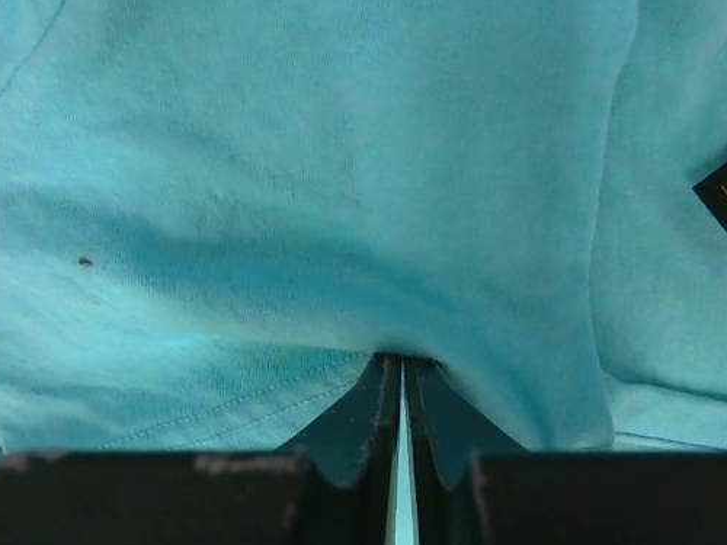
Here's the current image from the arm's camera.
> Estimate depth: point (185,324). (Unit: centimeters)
13.5 cm
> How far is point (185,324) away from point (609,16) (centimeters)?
11.3 cm
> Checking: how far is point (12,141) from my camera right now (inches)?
5.0 in
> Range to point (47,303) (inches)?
5.4 in
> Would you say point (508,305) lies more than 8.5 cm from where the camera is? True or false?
true
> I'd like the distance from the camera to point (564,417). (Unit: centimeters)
13.8 cm
